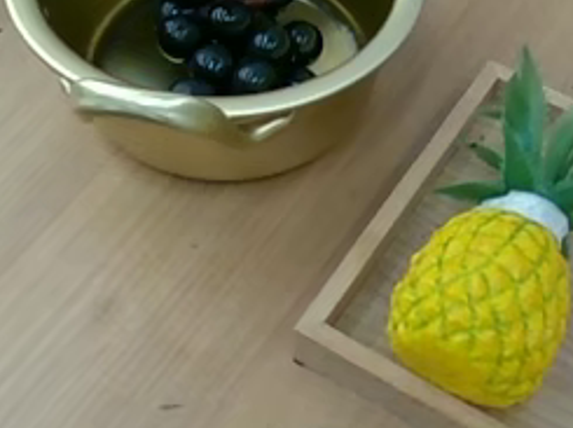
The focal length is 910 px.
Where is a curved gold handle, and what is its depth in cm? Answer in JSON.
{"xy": [99, 99], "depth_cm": 28.8}
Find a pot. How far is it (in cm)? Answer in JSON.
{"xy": [78, 5], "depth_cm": 39.2}
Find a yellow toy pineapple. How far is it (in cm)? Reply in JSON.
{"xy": [478, 321], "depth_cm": 28.9}
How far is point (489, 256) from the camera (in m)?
0.30
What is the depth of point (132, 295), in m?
0.35
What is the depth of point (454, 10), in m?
0.46
